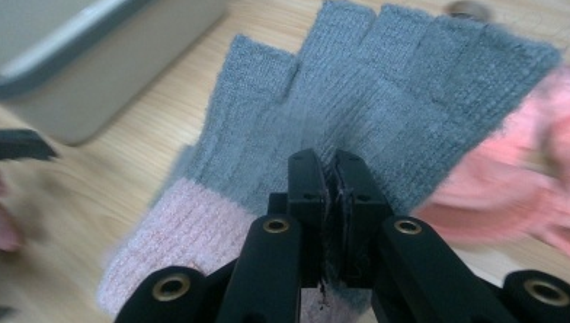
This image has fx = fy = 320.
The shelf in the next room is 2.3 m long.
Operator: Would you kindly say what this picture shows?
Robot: It shows a black gripper over a grey and pink knit glove on a light wooden surface, with a grey container and a pink item nearby.
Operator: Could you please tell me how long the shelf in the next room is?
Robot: 2.3 m
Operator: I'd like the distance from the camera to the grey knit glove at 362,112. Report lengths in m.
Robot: 0.103 metres
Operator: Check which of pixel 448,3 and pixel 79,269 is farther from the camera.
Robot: pixel 448,3
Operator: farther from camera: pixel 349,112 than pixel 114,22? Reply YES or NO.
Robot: NO
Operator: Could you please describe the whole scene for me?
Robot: A grey knit glove with open finger ends and a pink cuff lies on a light wood-grain surface, with a black gripper in front of it. A pale grey container with a darker rim sits at the upper left, and a blurry pink item lies to the right. Part of another dark object shows at the left edge.
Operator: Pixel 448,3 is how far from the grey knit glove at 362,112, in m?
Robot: 0.353 metres
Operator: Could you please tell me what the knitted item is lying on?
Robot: A light wood-grain surface
